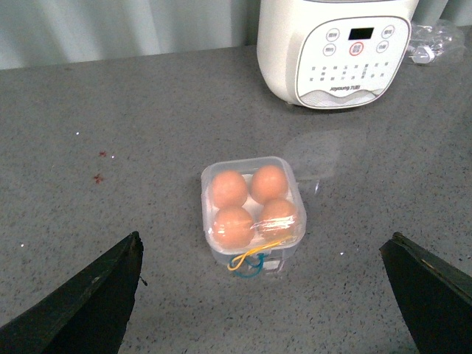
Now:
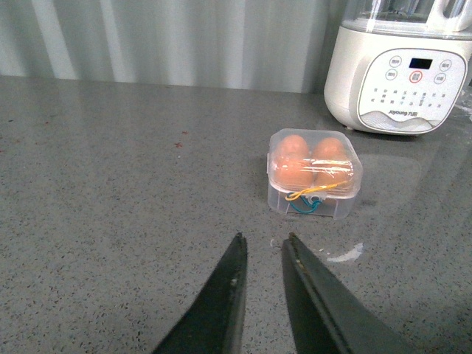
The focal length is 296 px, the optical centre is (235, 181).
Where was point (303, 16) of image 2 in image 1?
out of view
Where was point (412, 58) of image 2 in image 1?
[351, 29]
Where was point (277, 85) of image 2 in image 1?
[203, 43]
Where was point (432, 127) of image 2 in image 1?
[376, 97]
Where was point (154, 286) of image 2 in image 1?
out of view
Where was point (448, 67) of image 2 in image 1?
[390, 33]
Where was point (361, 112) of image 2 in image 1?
[300, 93]
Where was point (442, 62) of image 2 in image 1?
[384, 29]
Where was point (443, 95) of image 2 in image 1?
[386, 63]
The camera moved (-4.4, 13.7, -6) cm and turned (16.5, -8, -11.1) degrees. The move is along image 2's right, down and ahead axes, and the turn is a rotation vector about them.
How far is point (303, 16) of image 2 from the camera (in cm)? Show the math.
Match in image 1: out of view, so can't triangulate
Depth ≈ 65.9 cm
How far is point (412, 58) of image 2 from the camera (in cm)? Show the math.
Match in image 1: (351, 29)
Lens distortion: small
Corrected for the turn = (351, 29) rotated by (-16.5, 8, 11.1) degrees = (408, 146)
Shift in y = 146 - 58 = 88 px
Pixels from centre = 146 - 181 = -35 px
Depth = (focal length * move down - pixels from centre * move ahead) / shift = (296 * 13.7 - (-35) * (-6)) / 88 = (4055.2 - 210) / 88 = 3845.2 / 88 = 43.7 cm
